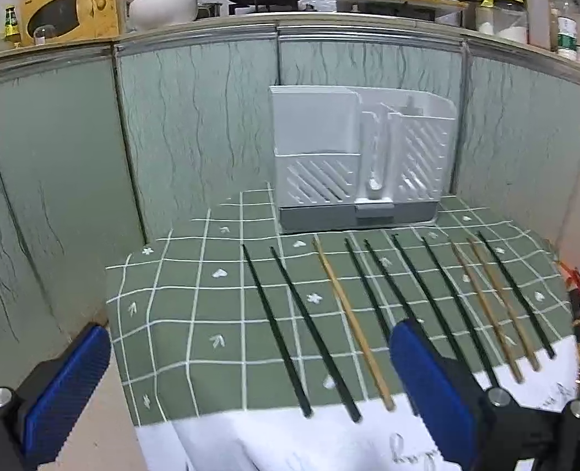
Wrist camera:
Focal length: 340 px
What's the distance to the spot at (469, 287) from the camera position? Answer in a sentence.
The camera sees the spot at (469, 287) at a depth of 36 cm.
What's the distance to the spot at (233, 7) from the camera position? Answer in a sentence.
The camera sees the spot at (233, 7) at a depth of 93 cm.
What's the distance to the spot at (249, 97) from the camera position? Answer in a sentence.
The camera sees the spot at (249, 97) at a depth of 78 cm.
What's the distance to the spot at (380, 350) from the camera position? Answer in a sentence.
The camera sees the spot at (380, 350) at a depth of 29 cm.
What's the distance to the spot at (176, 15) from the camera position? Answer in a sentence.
The camera sees the spot at (176, 15) at a depth of 69 cm.
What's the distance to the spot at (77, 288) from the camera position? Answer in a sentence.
The camera sees the spot at (77, 288) at a depth of 72 cm.
